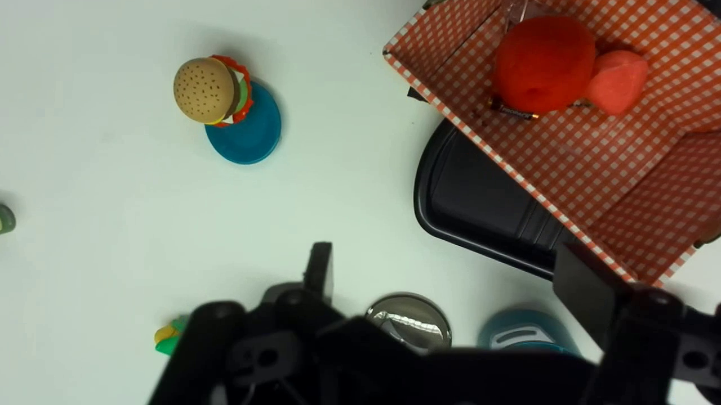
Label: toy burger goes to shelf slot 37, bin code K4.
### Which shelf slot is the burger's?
Slot 37

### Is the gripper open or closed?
It's open

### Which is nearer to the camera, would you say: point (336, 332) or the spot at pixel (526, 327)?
point (336, 332)

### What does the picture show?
A black gripper is over a white surface with a toy burger, a blue plate, a black tray and a red checkered box holding red items.

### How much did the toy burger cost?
Can't tell from the photo

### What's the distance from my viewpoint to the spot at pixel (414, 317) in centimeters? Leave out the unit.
51.3

